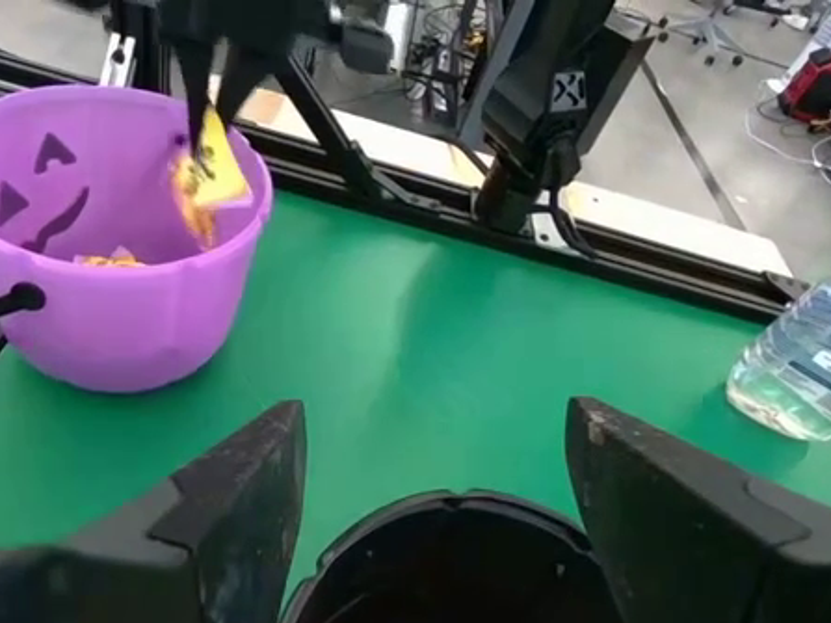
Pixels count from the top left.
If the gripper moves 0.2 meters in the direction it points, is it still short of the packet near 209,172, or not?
Yes.
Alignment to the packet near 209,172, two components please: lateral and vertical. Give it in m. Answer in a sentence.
The in-plane displacement between the gripper axis and the packet near 209,172 amounts to 0.107 meters left and 0.019 meters up.
